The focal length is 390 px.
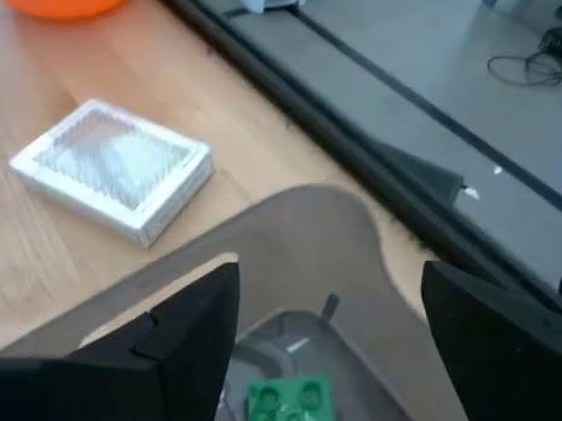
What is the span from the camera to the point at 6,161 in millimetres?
243

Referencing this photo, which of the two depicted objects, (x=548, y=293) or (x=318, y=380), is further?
(x=548, y=293)

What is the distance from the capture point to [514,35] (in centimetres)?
199.8

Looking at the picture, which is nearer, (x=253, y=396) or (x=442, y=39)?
(x=253, y=396)

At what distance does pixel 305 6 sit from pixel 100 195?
7.138ft

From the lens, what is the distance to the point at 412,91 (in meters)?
1.68

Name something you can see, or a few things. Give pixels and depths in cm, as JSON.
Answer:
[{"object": "green block", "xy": [289, 400], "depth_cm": 14.7}]

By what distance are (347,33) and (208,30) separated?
1.82 meters

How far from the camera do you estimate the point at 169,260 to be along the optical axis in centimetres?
20.7

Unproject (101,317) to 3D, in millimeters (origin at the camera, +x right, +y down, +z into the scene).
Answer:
(-85, 51, 188)

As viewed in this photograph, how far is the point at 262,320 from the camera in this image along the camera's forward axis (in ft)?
0.62

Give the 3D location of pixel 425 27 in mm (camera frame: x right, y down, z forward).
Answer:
(754, -956, 2013)

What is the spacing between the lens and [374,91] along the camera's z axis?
1669 mm

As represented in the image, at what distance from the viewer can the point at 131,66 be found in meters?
0.31

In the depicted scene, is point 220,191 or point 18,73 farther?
point 18,73

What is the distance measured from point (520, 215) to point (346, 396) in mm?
1380

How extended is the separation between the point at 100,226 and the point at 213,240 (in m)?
0.06

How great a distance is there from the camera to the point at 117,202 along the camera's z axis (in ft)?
0.67
